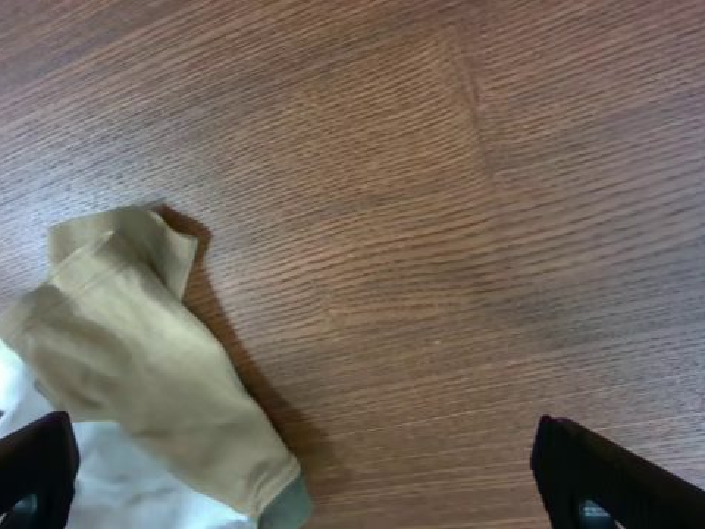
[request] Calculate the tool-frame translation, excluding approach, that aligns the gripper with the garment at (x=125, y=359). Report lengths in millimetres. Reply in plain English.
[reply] The alignment correction needed for the garment at (x=125, y=359) in the tool frame is 84 mm to the left and 53 mm down.
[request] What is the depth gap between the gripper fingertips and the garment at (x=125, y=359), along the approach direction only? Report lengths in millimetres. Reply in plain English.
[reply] The forward distance from the fingertips along the gripper's axis to the garment at (x=125, y=359) is 99 mm.
